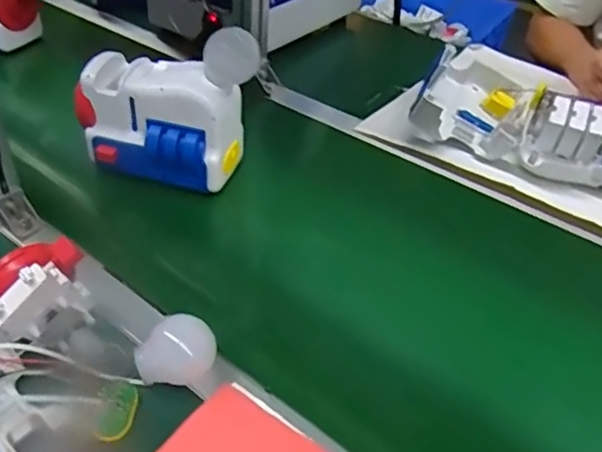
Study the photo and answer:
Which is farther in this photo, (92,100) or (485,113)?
(485,113)

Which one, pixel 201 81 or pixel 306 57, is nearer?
pixel 201 81

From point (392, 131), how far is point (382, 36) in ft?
0.98

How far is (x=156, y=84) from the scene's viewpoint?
0.65 m

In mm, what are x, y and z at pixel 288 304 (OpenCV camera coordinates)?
(-30, 177, 1330)

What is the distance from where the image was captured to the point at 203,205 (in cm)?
79.1

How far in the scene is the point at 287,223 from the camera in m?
1.24

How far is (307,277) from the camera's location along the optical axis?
1286mm

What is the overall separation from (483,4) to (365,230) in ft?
2.56

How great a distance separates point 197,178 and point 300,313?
70.9 centimetres

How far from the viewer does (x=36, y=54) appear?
0.95 metres

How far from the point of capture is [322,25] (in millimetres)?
1035

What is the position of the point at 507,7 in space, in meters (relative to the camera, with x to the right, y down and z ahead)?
(0.510, -0.546, 1.554)

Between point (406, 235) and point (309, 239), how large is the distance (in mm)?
204

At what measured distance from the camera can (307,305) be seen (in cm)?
133.2

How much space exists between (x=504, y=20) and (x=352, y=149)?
68.6cm

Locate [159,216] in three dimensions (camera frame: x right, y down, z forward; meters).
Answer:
(-0.190, -0.013, 0.777)

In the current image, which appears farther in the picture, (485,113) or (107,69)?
(485,113)

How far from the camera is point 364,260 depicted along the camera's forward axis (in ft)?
4.23

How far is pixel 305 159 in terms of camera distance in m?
1.17

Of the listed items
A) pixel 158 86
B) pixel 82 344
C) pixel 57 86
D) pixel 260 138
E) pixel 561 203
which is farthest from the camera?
pixel 260 138

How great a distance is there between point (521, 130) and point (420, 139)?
12.5cm

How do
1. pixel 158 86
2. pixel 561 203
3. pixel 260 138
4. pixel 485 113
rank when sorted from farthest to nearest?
pixel 260 138, pixel 485 113, pixel 561 203, pixel 158 86
